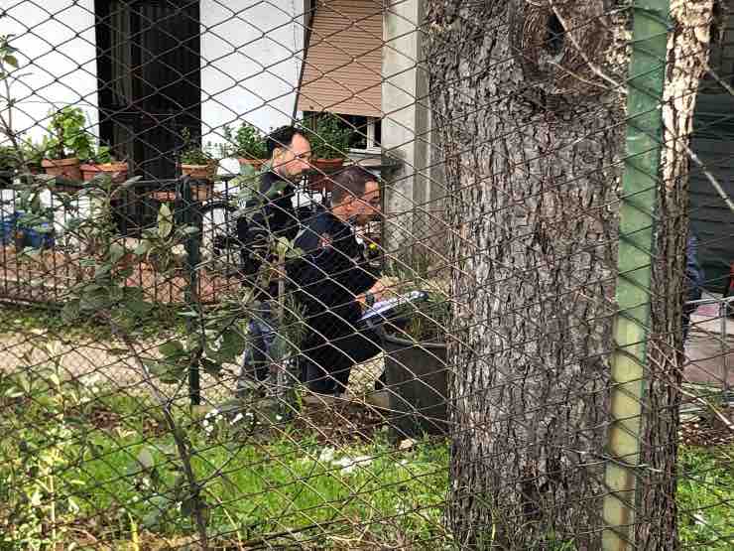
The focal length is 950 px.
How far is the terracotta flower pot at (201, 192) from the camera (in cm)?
667.2
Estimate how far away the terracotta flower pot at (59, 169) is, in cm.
903.9
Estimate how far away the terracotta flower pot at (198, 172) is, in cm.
874.2
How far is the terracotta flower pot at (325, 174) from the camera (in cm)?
793.8
